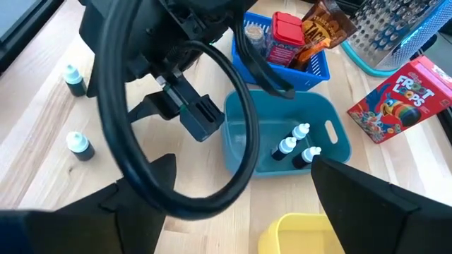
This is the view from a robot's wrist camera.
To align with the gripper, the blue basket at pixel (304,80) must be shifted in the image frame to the left.
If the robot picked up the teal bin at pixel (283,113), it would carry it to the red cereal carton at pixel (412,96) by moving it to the right in the frame.
